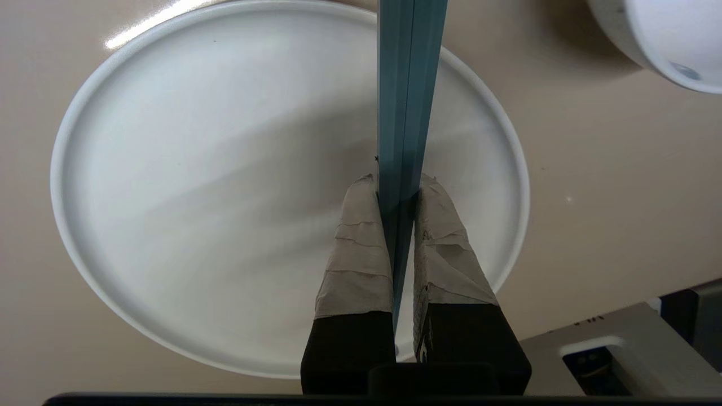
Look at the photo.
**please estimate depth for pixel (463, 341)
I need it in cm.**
Close to 7.4 centimeters.

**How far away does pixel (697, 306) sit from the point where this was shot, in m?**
It's 0.344 meters away.

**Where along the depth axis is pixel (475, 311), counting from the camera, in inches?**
Depth: 3.2 inches.

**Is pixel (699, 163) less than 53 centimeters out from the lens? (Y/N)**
Y.

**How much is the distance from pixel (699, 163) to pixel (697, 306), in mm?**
Roughly 192 millimeters in a straight line.

